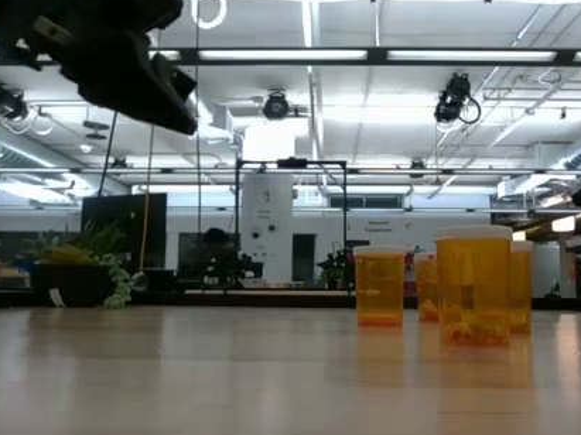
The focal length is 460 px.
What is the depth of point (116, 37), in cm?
32.6
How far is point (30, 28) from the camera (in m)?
0.279
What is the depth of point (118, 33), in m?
0.326
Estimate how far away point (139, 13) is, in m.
0.366
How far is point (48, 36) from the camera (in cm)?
29.8
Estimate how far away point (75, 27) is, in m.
0.344
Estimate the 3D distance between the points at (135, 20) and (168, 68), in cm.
4.3
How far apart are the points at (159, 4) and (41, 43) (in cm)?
9.9
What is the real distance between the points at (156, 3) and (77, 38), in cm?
7.9
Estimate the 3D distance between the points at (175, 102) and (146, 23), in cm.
8.8
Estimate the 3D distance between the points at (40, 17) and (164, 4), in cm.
11.6
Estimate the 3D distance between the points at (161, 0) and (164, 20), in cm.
2.1
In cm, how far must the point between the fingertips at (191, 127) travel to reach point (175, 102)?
2.1
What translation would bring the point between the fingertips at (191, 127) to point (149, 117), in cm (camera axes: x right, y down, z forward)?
-3.0, -0.6, -0.6
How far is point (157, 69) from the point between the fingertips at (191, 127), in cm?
6.1
